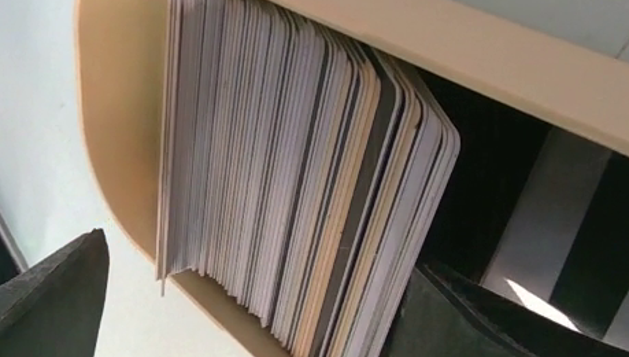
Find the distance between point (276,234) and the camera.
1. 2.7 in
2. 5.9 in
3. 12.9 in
2
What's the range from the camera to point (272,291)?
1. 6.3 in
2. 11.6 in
1
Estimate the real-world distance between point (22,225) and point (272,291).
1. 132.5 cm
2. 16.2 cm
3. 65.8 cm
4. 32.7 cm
4
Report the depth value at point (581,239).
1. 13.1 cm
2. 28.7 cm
1
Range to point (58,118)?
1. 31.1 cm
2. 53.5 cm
1
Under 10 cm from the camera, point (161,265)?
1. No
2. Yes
1
